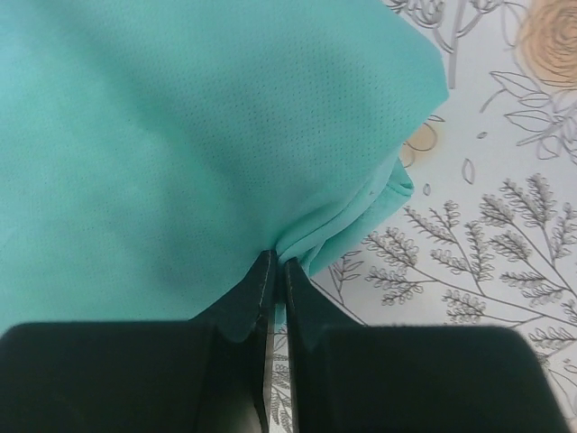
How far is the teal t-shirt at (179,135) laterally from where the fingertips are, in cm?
left: 4.1
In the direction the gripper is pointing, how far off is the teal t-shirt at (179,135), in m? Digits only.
0.039
